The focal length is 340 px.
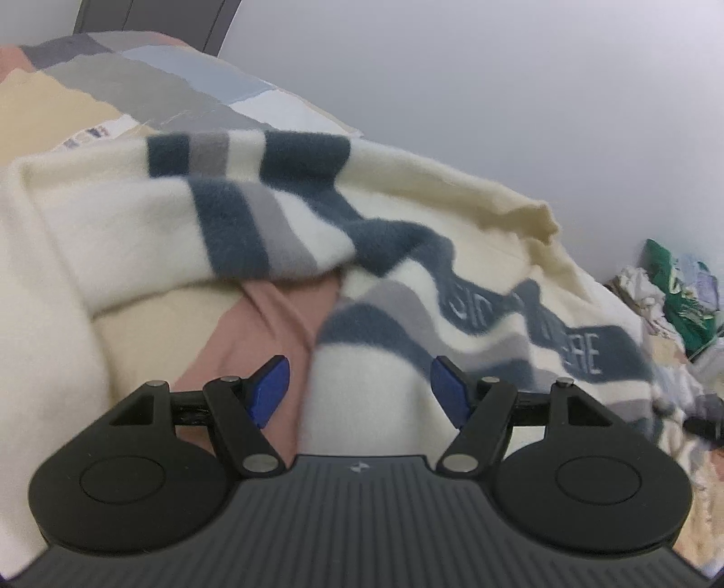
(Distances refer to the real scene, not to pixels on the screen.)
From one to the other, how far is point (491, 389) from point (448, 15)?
100.3 cm

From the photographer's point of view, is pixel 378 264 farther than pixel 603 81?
No

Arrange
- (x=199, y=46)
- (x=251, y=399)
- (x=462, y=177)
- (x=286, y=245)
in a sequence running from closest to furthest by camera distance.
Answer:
(x=251, y=399), (x=286, y=245), (x=462, y=177), (x=199, y=46)

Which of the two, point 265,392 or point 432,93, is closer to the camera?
point 265,392

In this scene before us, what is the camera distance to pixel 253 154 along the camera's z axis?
24.9 centimetres

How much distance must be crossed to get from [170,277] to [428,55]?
934 mm

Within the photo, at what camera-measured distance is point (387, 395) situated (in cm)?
14.2

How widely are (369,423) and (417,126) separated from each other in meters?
0.954

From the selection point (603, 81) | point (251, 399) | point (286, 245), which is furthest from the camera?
point (603, 81)

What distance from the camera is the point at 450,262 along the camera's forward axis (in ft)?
0.920

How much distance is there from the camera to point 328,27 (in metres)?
0.777

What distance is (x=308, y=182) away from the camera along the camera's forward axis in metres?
0.292

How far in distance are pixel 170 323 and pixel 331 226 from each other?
0.126 metres

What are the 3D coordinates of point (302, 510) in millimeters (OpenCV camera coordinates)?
(-10, 38, 47)

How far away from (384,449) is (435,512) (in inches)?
3.25

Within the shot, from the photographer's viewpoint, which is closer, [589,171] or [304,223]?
[304,223]

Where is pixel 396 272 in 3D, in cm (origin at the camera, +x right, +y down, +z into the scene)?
(2.1, -0.7, 21.1)

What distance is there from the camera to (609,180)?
862 millimetres

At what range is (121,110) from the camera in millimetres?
258

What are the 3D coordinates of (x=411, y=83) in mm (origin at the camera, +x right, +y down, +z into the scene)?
(138, -568, 845)

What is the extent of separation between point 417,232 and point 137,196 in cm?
19.4

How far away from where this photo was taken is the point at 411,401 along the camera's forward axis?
0.149 meters

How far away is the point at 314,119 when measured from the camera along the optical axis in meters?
0.472
